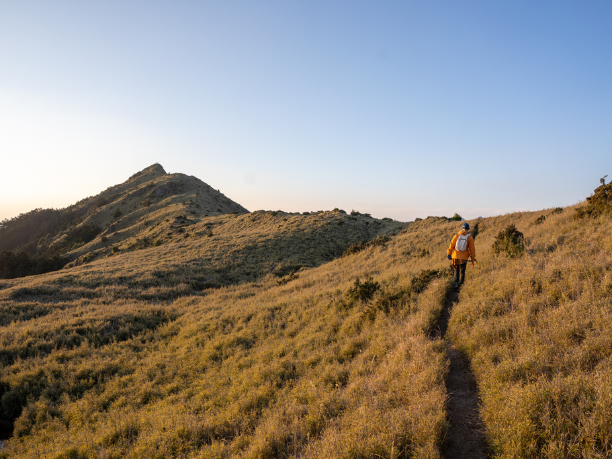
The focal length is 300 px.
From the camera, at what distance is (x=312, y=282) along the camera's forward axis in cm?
2007

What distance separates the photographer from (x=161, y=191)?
79398 mm

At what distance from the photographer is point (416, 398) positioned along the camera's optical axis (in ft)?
17.1

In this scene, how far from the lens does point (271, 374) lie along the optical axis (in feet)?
26.5

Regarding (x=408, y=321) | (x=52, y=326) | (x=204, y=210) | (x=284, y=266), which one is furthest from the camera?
(x=204, y=210)

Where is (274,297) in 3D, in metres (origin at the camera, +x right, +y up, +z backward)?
(-1.90, -4.10, -18.37)

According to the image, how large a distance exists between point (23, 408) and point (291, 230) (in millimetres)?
33027

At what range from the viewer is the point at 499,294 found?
8424 millimetres

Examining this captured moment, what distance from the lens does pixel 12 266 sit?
1767 inches

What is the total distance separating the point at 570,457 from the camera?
359 centimetres

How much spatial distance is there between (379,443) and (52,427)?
351 inches

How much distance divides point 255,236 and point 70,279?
19.6 metres

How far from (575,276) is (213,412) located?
946cm

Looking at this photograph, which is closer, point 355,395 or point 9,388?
point 355,395

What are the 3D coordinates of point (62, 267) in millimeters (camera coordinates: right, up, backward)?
(-38511, -6118, -48928)

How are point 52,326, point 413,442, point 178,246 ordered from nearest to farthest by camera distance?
point 413,442 < point 52,326 < point 178,246

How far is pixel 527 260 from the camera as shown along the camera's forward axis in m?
10.3

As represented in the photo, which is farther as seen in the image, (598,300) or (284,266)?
(284,266)

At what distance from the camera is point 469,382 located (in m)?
5.92

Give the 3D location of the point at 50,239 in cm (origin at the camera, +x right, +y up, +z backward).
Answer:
(-6506, -265, -7860)

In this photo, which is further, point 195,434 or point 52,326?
point 52,326

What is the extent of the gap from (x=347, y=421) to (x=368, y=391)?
1.04m

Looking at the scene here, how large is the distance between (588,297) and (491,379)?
332 centimetres
